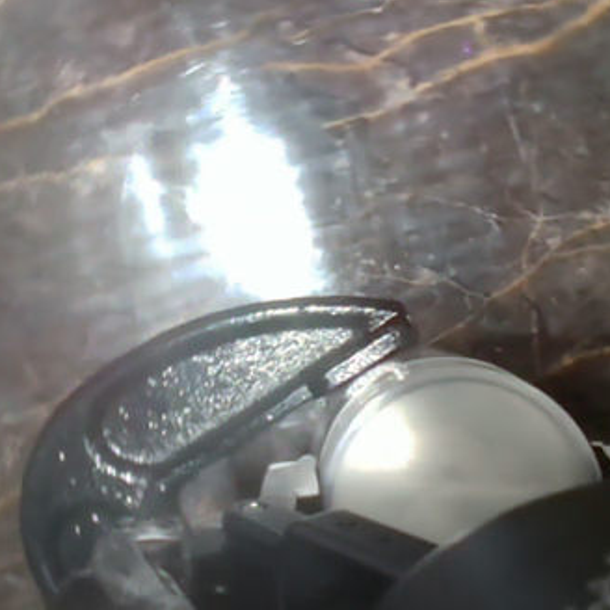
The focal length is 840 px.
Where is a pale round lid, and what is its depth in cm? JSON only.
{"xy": [458, 443], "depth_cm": 20.4}
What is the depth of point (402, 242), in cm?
27.1
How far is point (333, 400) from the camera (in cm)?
25.0
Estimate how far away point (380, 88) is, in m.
0.271
